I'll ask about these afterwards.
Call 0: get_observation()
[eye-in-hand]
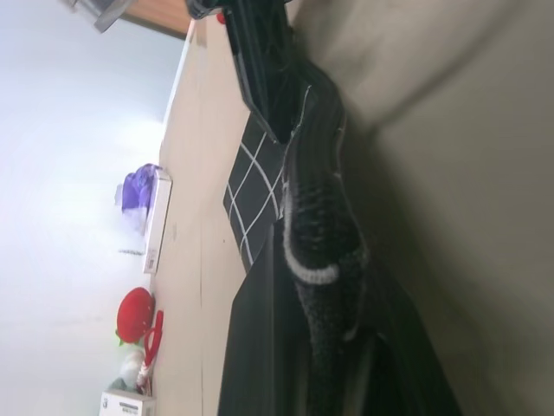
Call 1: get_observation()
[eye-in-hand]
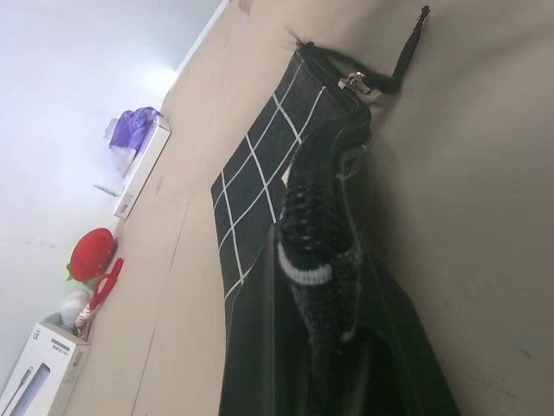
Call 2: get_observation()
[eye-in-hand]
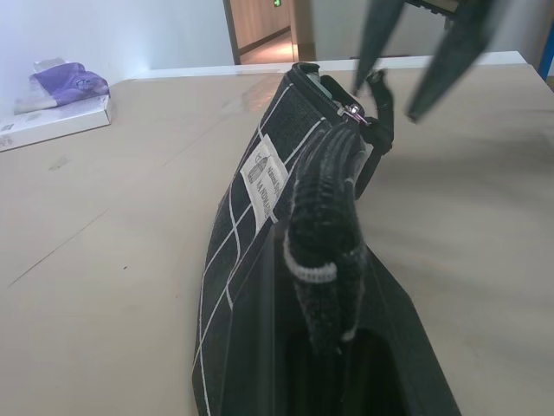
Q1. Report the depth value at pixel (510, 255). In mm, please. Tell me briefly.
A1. Depth: 177 millimetres.

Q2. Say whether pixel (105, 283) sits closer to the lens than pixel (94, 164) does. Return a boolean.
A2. true

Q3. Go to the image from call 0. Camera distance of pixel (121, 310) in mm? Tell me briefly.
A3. Looks like 573 millimetres.

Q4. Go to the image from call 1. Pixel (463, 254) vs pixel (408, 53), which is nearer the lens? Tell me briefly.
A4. Pixel (463, 254) is closer.

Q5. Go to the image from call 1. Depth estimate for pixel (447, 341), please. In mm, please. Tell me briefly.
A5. Around 88 millimetres.

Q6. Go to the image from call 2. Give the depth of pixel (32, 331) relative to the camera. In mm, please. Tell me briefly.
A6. I'd say 186 millimetres.

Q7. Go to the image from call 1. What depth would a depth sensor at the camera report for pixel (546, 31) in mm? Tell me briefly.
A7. It's about 100 millimetres away.

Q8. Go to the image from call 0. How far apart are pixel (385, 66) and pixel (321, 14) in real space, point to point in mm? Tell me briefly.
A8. Roughly 72 millimetres.

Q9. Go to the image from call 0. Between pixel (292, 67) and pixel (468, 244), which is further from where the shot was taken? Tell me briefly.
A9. Pixel (292, 67), it's more distant.

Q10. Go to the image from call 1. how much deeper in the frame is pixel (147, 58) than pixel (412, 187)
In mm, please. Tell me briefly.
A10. That's about 718 millimetres.

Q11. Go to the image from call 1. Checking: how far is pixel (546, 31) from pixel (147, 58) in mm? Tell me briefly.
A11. Straight line: 896 millimetres.

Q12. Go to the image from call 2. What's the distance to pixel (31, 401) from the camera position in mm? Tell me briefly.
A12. Maybe 152 millimetres.

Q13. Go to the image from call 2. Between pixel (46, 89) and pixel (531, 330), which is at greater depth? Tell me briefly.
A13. Pixel (46, 89) lies farther out.

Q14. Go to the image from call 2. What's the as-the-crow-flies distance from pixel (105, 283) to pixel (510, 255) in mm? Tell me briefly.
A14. roughly 234 millimetres

